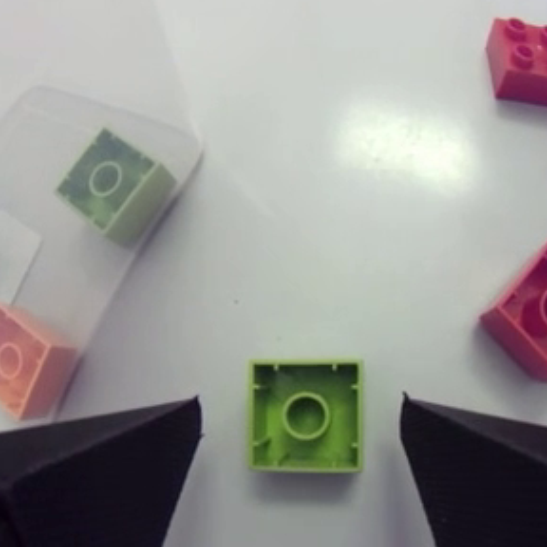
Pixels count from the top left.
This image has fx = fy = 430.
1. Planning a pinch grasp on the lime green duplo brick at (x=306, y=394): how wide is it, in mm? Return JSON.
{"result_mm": 30}
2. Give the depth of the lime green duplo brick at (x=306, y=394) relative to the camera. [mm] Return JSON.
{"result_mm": 115}
